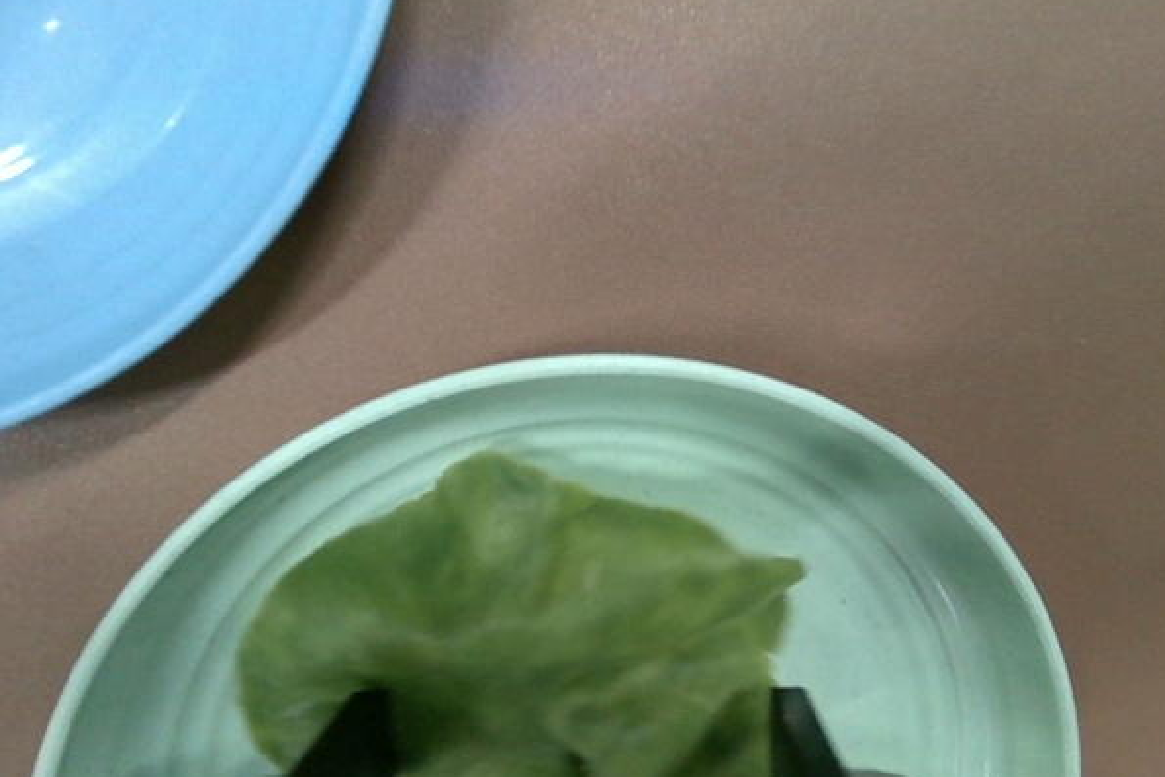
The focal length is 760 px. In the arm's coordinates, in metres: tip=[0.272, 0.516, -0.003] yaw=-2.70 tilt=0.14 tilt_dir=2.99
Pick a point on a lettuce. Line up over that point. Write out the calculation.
Lettuce: at (568, 642)
Where the gripper would land: (581, 707)
Offset right in the picture ≈ -0.004 m
Offset up in the picture ≈ 0.027 m
Picture right, in the arm's axes = (cos(yaw), sin(yaw)) = (cos(-2.70), sin(-2.70)) = (-0.904, -0.427)
Picture up, in the arm's axes = (-sin(yaw), cos(yaw)) = (0.427, -0.904)
Move = offset right * picture right + offset up * picture up = -0.004 * (-0.904, -0.427) + 0.027 * (0.427, -0.904) = (0.015, -0.023) m
Target = tip + move = (0.272, 0.516) + (0.015, -0.023) = (0.287, 0.493) m
Length of the move = sqrt(0.015^2 + (-0.023)^2) = 0.027 m
Already lined up (within 0.02 m)? 0.027 >= 0.02, so no
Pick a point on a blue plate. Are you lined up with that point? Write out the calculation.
Blue plate: at (181, 94)
Where the gripper would land: (581, 707)
Offset right in the picture ≈ -0.065 m
Offset up in the picture ≈ 0.122 m
Picture right, in the arm's axes = (cos(yaw), sin(yaw)) = (cos(-2.70), sin(-2.70)) = (-0.904, -0.427)
Picture up, in the arm's axes = (-sin(yaw), cos(yaw)) = (0.427, -0.904)
Move = offset right * picture right + offset up * picture up = -0.065 * (-0.904, -0.427) + 0.122 * (0.427, -0.904) = (0.111, -0.083) m
Target = tip + move = (0.272, 0.516) + (0.111, -0.083) = (0.383, 0.433) m
Length of the move = sqrt(0.111^2 + (-0.083)^2) = 0.139 m
Lined up (within 0.02 m)? 0.139 >= 0.02, so no
